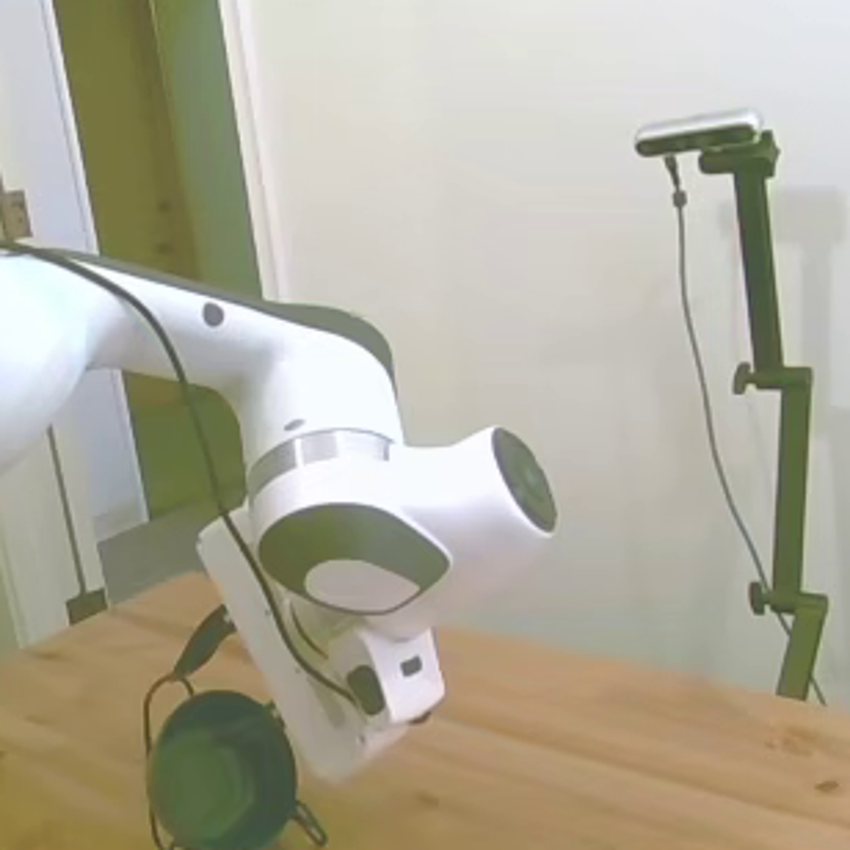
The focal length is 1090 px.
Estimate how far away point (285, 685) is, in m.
0.74
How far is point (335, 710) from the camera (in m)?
0.72
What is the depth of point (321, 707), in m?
0.73
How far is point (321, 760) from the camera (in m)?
0.73
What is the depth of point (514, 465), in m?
0.62
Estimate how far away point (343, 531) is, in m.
0.57
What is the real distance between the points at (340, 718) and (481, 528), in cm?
19.3
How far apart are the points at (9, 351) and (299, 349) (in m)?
0.20
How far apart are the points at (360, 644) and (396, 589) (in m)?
0.09
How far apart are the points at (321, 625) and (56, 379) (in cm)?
27.6
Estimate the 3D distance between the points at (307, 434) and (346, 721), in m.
0.23
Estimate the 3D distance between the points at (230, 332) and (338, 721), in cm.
27.7
